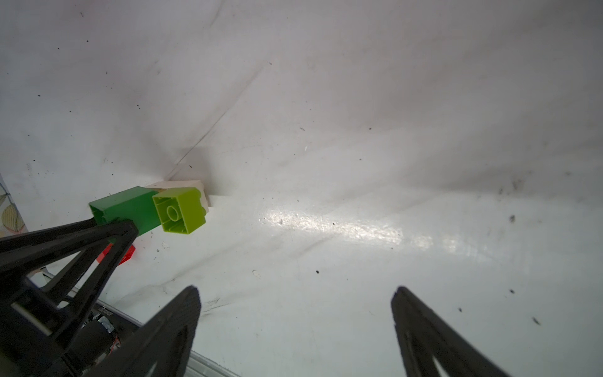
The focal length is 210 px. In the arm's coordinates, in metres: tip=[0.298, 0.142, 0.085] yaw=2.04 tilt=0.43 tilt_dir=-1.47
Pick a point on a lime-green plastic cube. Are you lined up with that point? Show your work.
Lime-green plastic cube: pixel (181, 212)
Spot straight below the gripper: (335, 223)
Error right in the image ~ -0.112 m
Error up in the image ~ 0.004 m
Image right, in the arm's axes = (cos(yaw), sin(yaw)) = (cos(2.04), sin(2.04)) = (-0.452, 0.892)
Image up, in the arm's axes = (-sin(yaw), cos(yaw)) = (-0.892, -0.452)
Move = error right * image right + error up * image up = -0.112 * (-0.452, 0.892) + 0.004 * (-0.892, -0.452) = (0.047, -0.102) m
Target = tip + move = (0.298, 0.142) + (0.047, -0.102) = (0.345, 0.040) m
Length of the move = sqrt(0.047**2 + (-0.102)**2) = 0.112 m
Lined up (within 0.02 m)? 0.112 >= 0.02, so no
